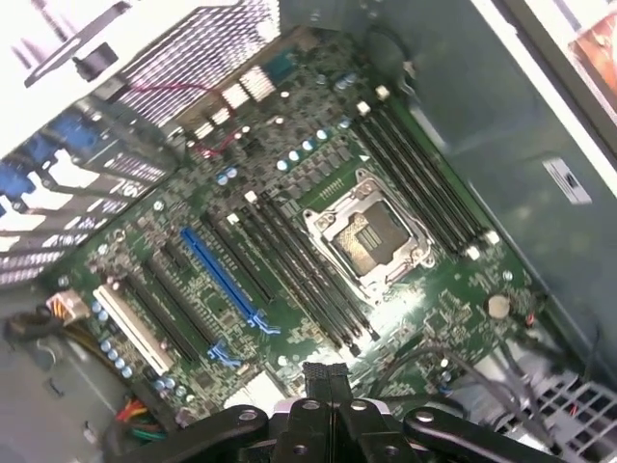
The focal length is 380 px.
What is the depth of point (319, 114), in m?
0.32
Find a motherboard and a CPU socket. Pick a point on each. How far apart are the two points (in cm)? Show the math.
Motherboard: at (315, 236), depth ≈ 31.6 cm
CPU socket: at (371, 238), depth ≈ 31.7 cm
Difference across the image ≈ 4.7 cm
Depth difference = 31.7 - 31.6 = 0.1 cm
Straight-line distance = sqrt(difference across the image^2 + depth difference^2) = sqrt(4.7^2 + 0.1^2) = 4.7 cm
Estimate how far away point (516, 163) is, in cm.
24.1
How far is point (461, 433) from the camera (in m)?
0.09
